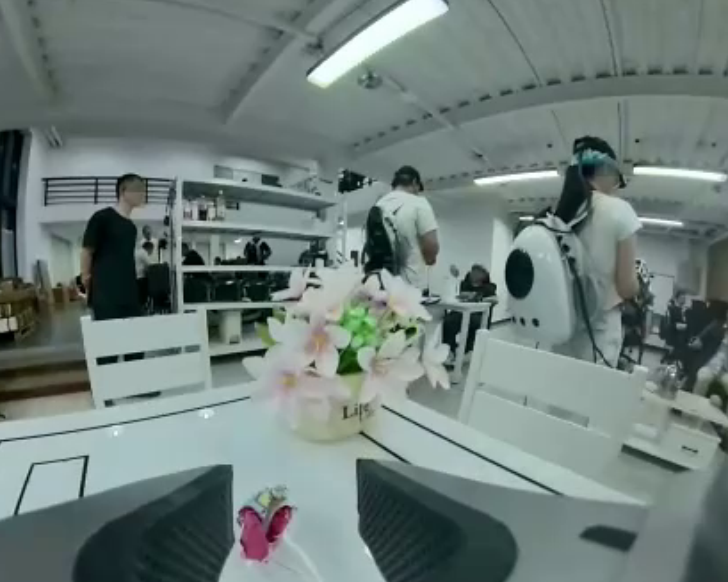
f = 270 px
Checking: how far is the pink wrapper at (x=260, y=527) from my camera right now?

~4.4in.

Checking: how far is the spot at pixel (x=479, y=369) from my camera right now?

~24.2in.

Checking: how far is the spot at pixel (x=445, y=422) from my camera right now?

~13.5in.

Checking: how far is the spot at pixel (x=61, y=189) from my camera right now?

~158.4in.

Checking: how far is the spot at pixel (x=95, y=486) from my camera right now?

~4.7in.

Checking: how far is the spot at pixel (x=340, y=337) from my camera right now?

~8.9in.

